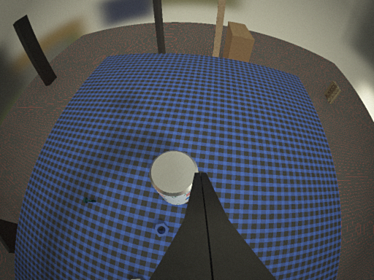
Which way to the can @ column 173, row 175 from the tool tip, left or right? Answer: left
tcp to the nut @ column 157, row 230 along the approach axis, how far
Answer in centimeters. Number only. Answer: 6.1
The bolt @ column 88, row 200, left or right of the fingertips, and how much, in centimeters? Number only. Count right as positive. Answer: -23.8
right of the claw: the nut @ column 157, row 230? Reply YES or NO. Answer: NO
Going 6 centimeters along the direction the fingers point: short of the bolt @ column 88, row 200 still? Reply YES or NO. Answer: YES
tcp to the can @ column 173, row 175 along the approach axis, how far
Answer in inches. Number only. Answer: 2.7
